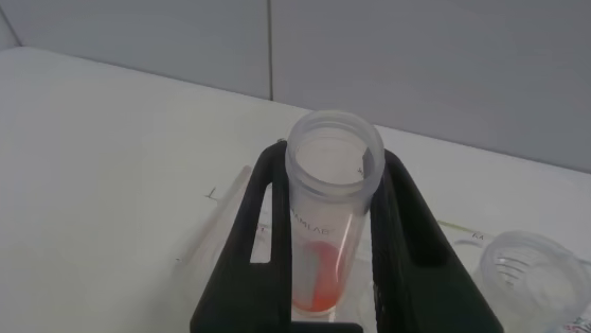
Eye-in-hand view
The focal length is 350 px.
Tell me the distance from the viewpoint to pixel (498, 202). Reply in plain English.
Pixel (498, 202) has a depth from the camera of 292 mm.

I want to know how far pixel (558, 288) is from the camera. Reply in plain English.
From the viewpoint of this photo, pixel (558, 288) is 233 mm away.

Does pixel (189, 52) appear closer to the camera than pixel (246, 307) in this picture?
no

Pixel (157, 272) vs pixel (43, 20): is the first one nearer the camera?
yes

